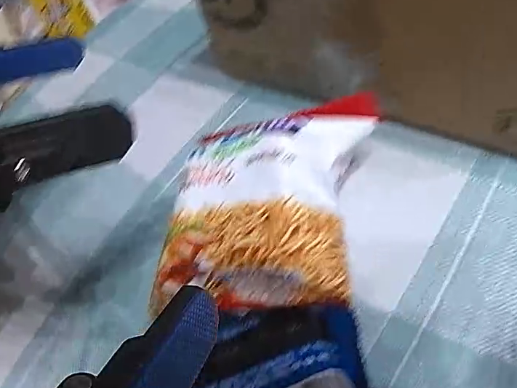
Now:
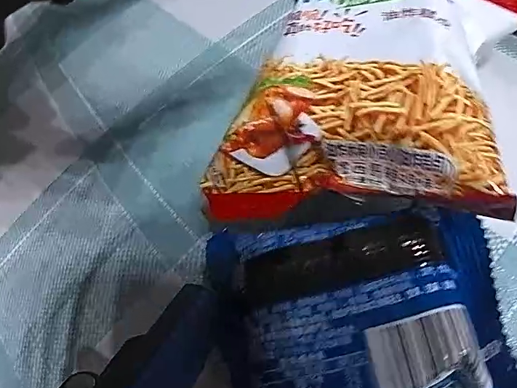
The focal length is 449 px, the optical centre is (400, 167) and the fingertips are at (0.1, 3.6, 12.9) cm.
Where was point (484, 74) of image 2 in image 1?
[358, 174]
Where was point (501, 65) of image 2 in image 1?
[379, 156]
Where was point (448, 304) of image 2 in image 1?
[325, 369]
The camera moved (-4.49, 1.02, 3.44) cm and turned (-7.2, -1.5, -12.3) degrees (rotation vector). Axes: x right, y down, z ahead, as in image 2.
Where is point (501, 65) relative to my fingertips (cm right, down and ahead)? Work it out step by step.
Match in image 1: (379, 156)
Lens distortion: small
With the camera's turn undone = (379, 156) rotated by (7.2, 1.5, 12.3) degrees = (399, 97)
Parallax in x = 399 − 501 = -102 px
Pixels from centre = 399 − 400 = -1 px
Depth = (focal length × move right − pixels from centre × move ahead) / parallax = (449 × (-4.49) − (-1) × 3.44) / (-102) = (-2016.01 − (-3.44)) / (-102) = -2012.57 / (-102) = 19.7 cm
Right of the camera ≈ 4.6 cm
Down from the camera ≈ -4.7 cm
From the fingertips = (right, down, depth) − fingertips = (4.6, -4.7, 19.7) − (0.1, 3.6, 12.9) = (4.5, -8.3, 6.8) cm
Would closing now pinch that exact spot? no
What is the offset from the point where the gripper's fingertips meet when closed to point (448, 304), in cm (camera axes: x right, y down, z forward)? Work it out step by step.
Match in image 1: (325, 369)
Lens distortion: too large to triangulate
Depth by eye ≈ 10.6 cm
Right of the camera ≈ 1.2 cm
Down from the camera ≈ 3.4 cm
From the fingertips = (right, down, depth) − fingertips = (1.2, 3.4, 10.6) − (0.1, 3.6, 12.9) = (1.1, -0.2, -2.3) cm
Would closing now pinch that exact spot? yes
